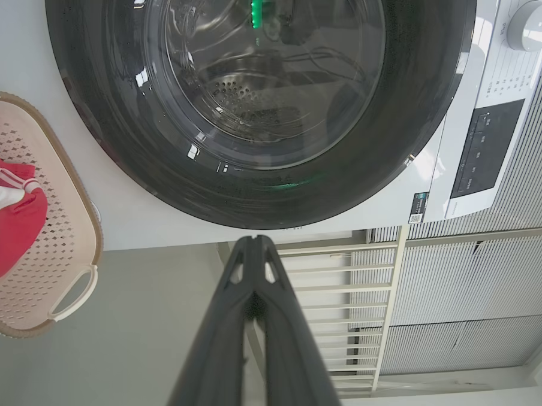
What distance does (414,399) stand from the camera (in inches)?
95.20

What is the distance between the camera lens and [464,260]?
6.154 feet

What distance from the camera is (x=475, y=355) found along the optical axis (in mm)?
2426

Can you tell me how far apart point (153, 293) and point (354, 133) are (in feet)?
2.695

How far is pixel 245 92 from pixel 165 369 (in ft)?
3.103

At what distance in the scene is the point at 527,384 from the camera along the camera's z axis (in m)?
2.336

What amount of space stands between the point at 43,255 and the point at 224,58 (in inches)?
17.60

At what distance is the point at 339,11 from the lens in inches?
14.02

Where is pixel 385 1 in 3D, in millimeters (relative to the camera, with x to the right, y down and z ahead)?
(129, -226, 332)

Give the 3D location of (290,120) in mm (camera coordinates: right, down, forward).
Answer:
(29, -120, 432)

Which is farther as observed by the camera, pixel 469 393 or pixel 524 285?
pixel 469 393

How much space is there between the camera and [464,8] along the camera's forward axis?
308mm

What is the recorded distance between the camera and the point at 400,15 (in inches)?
13.05

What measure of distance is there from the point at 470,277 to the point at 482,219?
512 mm

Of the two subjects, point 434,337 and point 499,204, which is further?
point 434,337

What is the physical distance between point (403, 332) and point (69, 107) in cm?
263.5

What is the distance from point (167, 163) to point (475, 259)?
2096mm

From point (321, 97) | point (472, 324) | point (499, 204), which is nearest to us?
point (321, 97)

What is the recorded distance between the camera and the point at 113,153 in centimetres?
40.7

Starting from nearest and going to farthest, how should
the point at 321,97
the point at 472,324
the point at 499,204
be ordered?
the point at 321,97 < the point at 499,204 < the point at 472,324

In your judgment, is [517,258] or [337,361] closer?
[517,258]

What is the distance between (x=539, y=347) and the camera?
230.6 cm

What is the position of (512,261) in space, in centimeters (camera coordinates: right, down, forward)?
(154.8, 37.5, 184.2)
